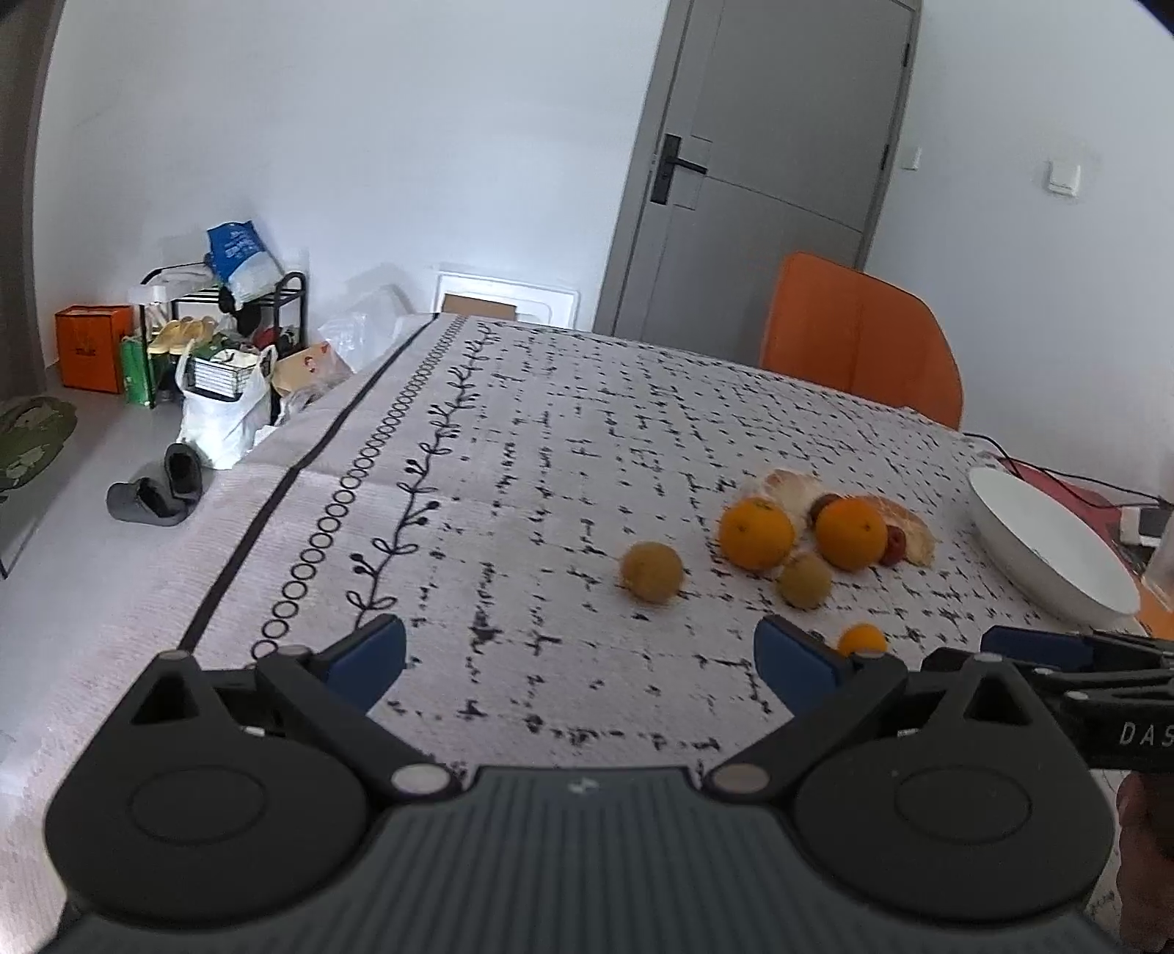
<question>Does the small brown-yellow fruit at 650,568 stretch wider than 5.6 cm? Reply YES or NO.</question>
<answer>NO.</answer>
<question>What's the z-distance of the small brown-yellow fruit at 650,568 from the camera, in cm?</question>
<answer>Close to 22.8 cm.</answer>
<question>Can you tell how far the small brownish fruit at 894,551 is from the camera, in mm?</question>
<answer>Somewhere near 291 mm.</answer>
